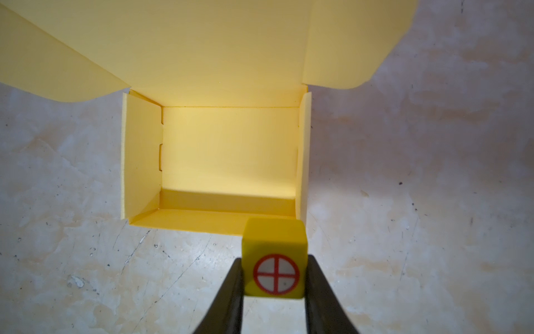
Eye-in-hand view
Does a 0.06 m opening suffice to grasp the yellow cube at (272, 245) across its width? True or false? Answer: true
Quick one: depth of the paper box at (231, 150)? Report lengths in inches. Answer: 7.4 in from the camera.
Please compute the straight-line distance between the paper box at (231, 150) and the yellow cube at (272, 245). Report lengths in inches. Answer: 4.8 in
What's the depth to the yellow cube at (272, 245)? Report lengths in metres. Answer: Roughly 0.082 m.
